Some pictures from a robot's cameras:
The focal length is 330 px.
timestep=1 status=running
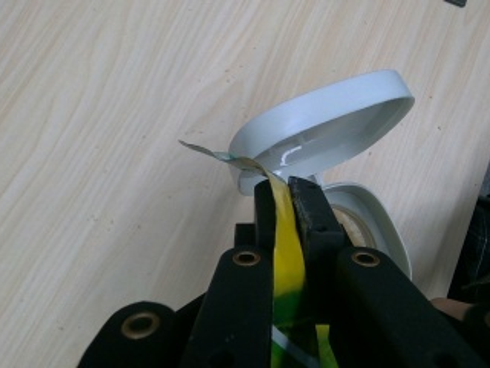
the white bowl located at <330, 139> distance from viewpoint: 16.2 cm
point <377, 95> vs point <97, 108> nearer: Point <377, 95>
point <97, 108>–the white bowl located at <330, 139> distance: 21.4 cm
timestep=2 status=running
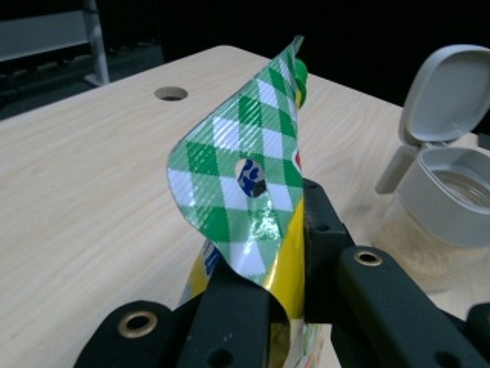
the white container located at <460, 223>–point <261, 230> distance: 21.2 cm
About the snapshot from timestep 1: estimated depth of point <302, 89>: 30.0 cm
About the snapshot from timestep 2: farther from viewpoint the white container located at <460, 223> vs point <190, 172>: The white container located at <460, 223>
